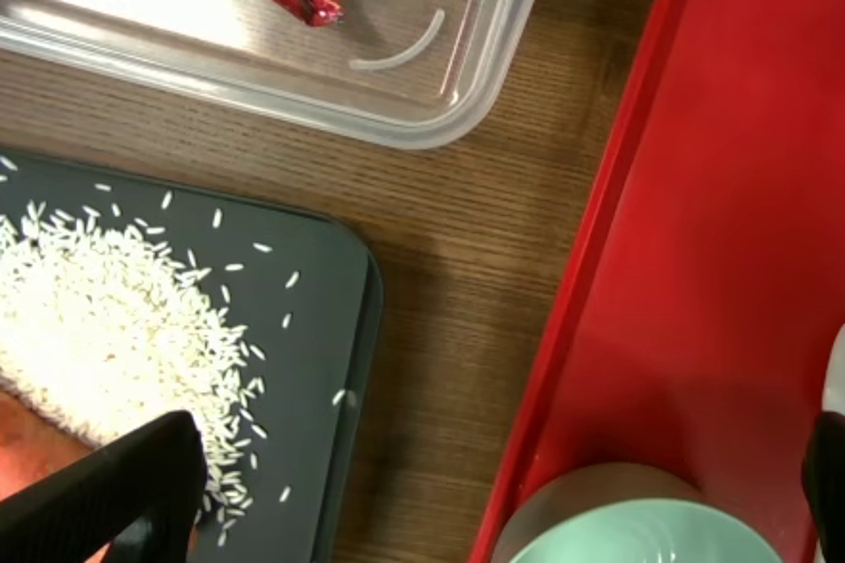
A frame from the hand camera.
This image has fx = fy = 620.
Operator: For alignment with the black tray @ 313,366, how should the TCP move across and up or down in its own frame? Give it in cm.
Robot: left: 7 centimeters; down: 8 centimeters
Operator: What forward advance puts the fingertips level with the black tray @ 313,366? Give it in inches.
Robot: about 5 inches
